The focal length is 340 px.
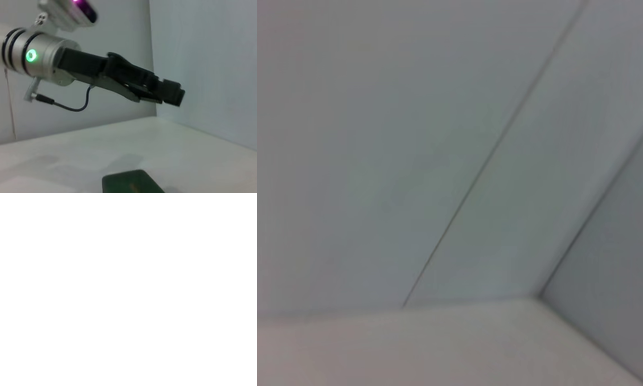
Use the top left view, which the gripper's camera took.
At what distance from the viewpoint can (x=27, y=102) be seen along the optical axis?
0.832m

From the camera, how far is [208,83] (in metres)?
0.754

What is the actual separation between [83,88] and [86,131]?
0.114 m

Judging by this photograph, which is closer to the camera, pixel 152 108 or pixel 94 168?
pixel 94 168

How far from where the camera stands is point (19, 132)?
83.7 centimetres

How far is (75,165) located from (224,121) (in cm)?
32.5

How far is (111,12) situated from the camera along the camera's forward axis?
0.884m

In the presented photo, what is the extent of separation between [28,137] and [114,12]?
1.262 feet

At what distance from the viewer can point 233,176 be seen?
57.5 cm

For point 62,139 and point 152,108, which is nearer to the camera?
point 62,139

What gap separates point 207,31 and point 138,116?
0.352 m

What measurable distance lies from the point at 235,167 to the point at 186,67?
290 mm

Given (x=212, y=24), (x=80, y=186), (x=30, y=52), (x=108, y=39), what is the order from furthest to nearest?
(x=108, y=39), (x=212, y=24), (x=80, y=186), (x=30, y=52)

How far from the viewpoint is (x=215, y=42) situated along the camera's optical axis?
0.711 m

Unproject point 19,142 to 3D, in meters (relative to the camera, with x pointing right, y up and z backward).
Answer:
(-0.258, -0.109, -0.816)

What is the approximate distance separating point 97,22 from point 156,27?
0.515 feet

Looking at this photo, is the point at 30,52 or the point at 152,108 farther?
the point at 152,108

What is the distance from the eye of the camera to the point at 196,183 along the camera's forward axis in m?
0.554

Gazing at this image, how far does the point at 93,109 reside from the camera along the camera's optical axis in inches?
36.15

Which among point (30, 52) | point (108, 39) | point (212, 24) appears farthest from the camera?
point (108, 39)

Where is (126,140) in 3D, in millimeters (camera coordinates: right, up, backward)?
(-6, -102, -791)

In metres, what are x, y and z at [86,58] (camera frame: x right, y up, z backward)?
(-0.046, 0.042, -0.375)

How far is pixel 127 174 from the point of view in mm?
518
